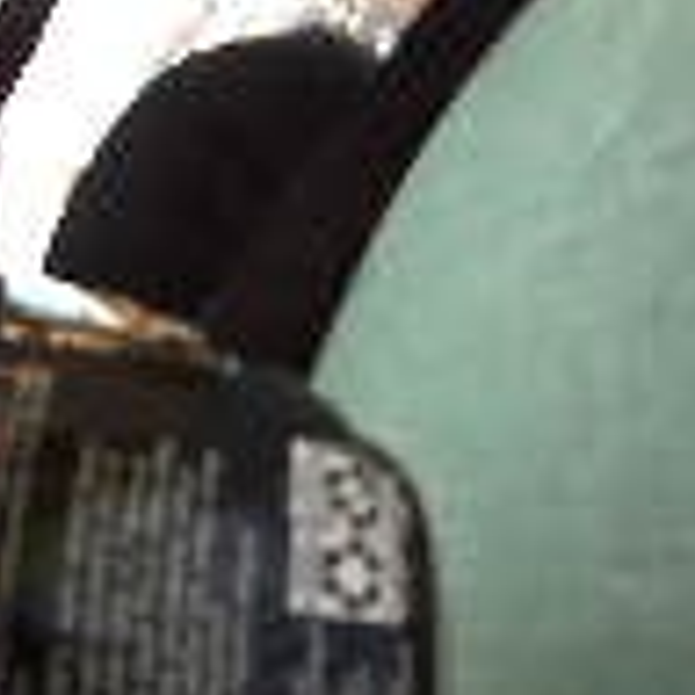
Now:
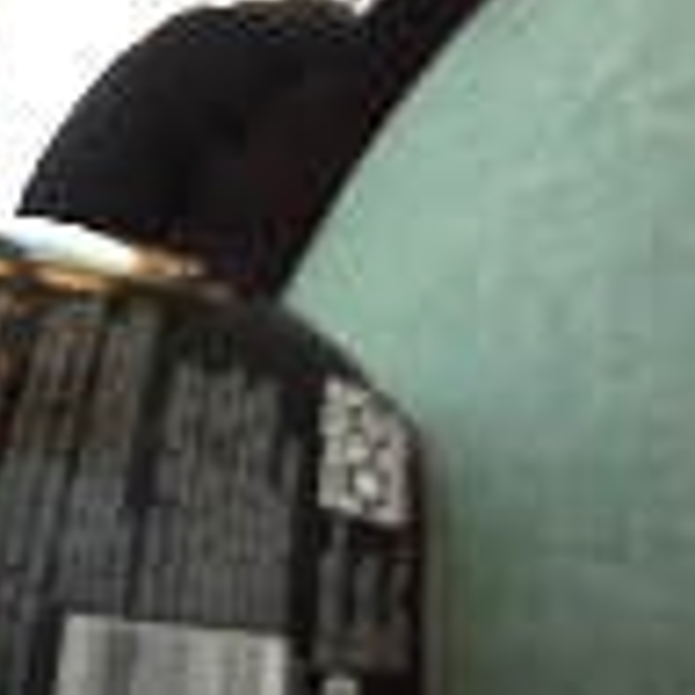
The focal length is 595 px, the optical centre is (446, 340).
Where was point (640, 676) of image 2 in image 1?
[652, 662]
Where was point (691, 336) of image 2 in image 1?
[686, 379]
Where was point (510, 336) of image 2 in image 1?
[532, 377]
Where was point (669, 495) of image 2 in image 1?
[671, 514]
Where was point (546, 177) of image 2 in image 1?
[557, 228]
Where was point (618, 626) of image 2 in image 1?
[633, 622]
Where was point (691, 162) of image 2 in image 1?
[684, 220]
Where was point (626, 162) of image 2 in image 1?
[628, 218]
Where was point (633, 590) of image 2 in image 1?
[644, 592]
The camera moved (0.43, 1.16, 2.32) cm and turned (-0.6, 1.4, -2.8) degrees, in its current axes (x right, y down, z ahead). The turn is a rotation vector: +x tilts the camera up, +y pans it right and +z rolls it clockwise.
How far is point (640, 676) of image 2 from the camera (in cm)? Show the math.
In image 1: (652, 662)
Lens distortion: too large to triangulate
Depth by eye ≈ 8.8 cm
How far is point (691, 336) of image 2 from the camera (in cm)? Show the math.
In image 1: (686, 379)
Lens distortion: too large to triangulate
Depth by eye ≈ 11.3 cm
